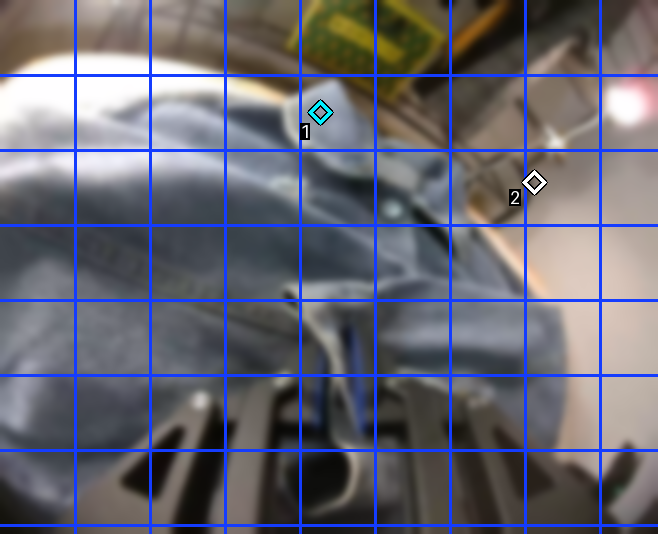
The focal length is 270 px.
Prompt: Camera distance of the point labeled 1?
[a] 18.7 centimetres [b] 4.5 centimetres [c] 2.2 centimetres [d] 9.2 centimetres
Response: [a]

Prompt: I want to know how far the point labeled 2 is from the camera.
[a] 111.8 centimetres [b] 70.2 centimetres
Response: [a]

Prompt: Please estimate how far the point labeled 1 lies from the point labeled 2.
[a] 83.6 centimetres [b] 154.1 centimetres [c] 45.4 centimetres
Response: [b]

